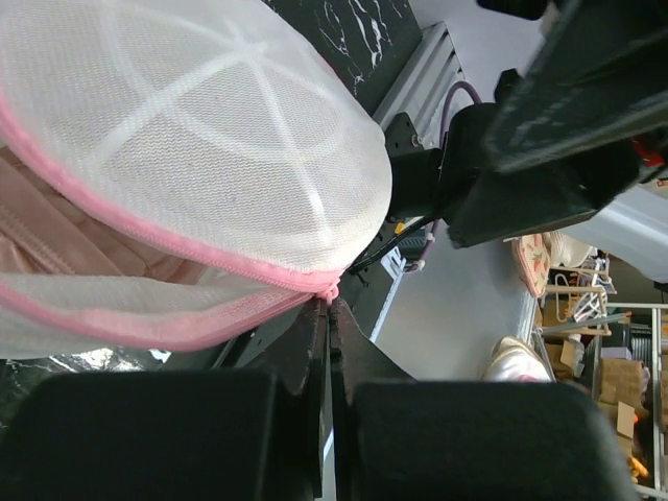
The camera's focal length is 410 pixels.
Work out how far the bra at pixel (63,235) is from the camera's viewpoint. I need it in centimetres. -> 19.1 cm.
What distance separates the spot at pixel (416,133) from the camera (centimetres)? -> 47.7 cm.
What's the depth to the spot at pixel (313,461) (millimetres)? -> 66 mm.
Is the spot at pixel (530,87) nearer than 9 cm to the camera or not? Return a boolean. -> False
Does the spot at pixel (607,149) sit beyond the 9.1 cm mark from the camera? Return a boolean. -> True
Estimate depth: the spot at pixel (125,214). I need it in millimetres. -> 105 mm.
